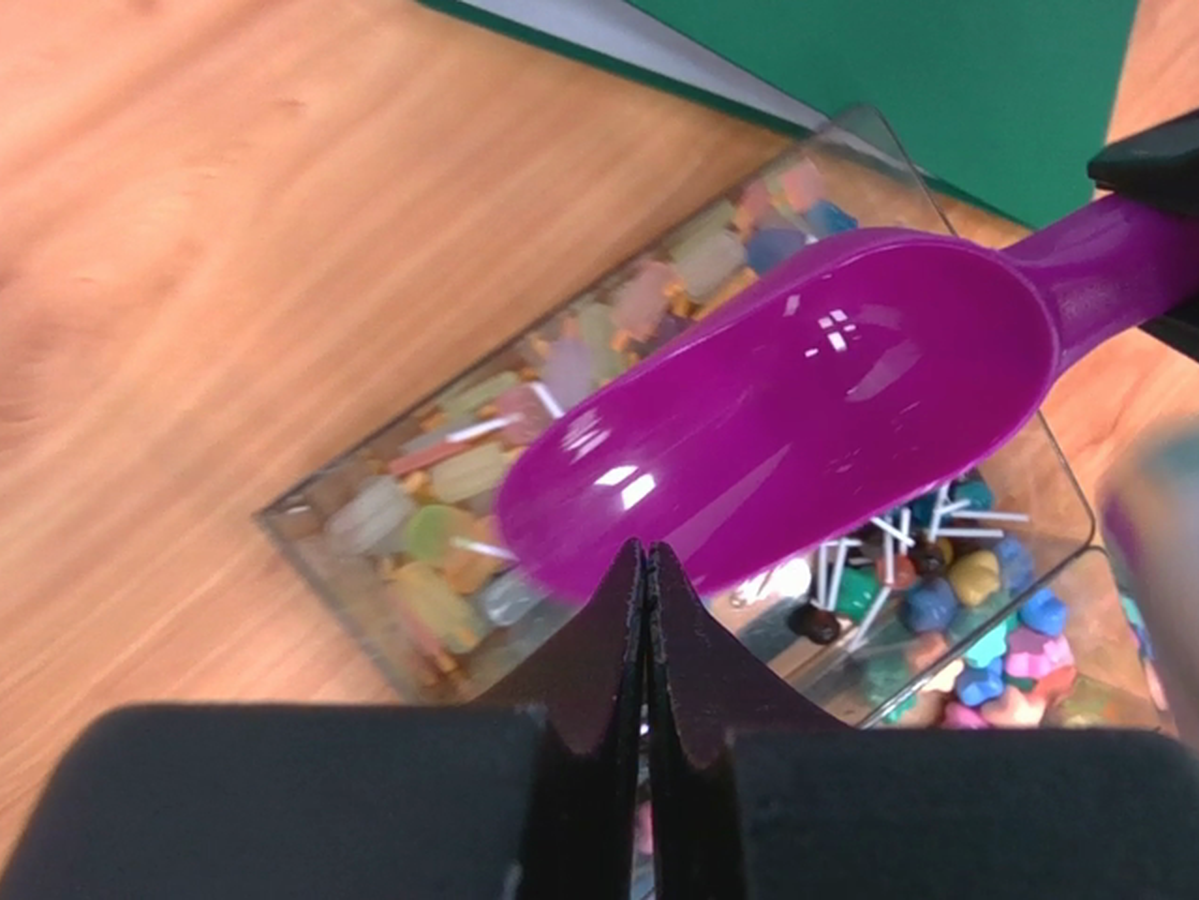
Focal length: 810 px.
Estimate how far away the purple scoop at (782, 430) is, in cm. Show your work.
Actual span ≈ 14.4 cm
Endpoints: (552, 588), (1119, 199)
Span in the image = √((1119 - 552)² + (588 - 199)²) = 688 px
Distance from the camera = focal length · actual span / span in the image = 810 · 14.4 / 688 = 17.0 cm
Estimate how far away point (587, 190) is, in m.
0.300
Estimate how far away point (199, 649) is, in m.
0.271
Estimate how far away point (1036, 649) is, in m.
0.333
